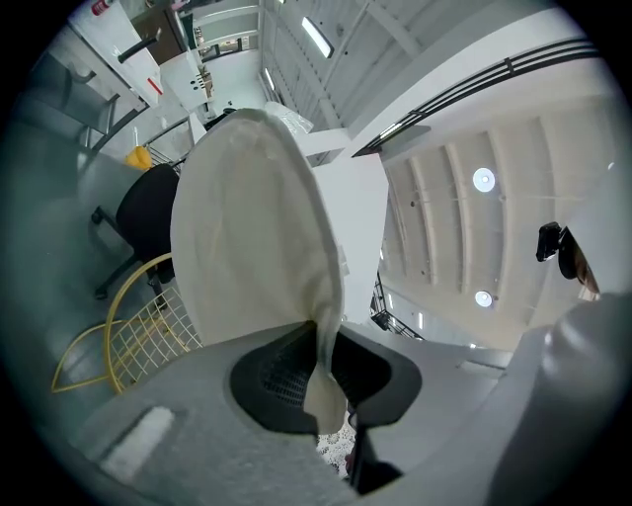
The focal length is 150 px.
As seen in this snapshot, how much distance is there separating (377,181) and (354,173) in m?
0.621

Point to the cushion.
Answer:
(251,228)

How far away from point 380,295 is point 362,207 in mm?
4046

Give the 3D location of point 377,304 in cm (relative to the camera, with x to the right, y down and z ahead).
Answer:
(240.7, 217.9, 559.4)

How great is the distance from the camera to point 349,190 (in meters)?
2.952

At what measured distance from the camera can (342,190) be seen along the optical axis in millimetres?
2912

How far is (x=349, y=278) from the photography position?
3187 millimetres

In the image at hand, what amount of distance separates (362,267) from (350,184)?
1831 mm

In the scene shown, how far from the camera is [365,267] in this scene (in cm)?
331.5

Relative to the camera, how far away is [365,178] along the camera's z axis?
303.7 centimetres

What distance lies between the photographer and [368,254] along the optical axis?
3.272m

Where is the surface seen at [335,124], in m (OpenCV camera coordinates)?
(0.320, -2.345, 2.266)

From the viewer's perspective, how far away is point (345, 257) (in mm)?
3054

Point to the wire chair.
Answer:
(127, 327)

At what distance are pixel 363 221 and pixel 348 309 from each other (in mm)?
2094

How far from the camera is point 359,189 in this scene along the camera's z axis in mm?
3018
